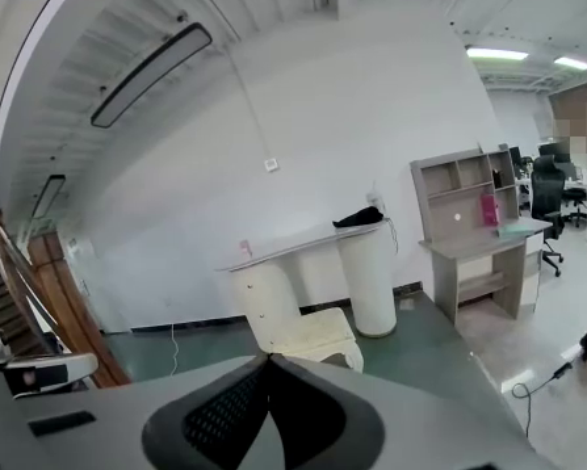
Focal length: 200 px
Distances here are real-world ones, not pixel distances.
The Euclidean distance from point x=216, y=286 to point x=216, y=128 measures 146 centimeters.
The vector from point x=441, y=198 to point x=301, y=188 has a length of 106 centimeters.
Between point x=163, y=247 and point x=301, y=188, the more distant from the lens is point x=163, y=247.
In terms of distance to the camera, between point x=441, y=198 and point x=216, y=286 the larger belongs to point x=216, y=286.
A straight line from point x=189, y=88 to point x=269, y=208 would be 136 centimeters long.
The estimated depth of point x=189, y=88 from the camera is 147 centimeters.
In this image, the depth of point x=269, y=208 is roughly 157 centimeters.
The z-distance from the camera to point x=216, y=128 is 151 centimeters.
